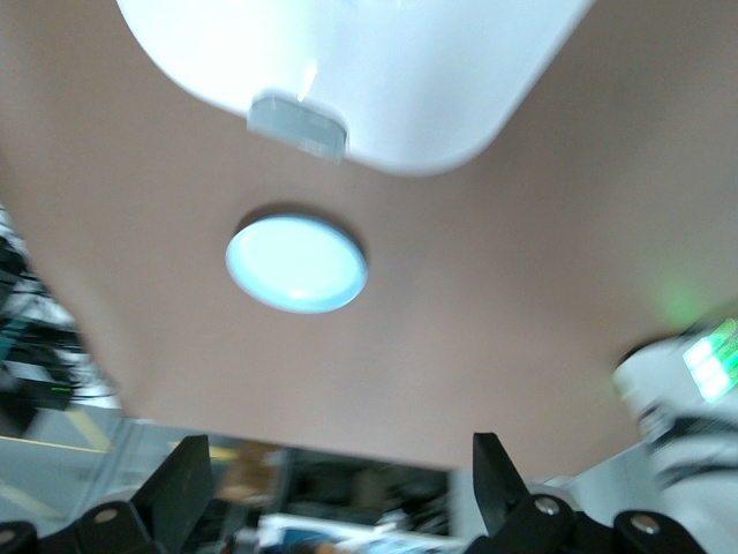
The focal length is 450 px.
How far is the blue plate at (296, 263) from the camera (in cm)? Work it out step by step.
Actual size ≈ 19.2 cm
Opposite edges: (228, 243), (364, 284)
Size in the image = √((364 − 228)² + (284 − 243)²) = 142 px
Distance = focal length × actual size / size in the image = 450 × 19.2 / 142 = 60.8 cm
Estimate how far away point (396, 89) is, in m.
0.273
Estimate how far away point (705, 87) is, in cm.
40.1
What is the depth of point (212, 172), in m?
0.523
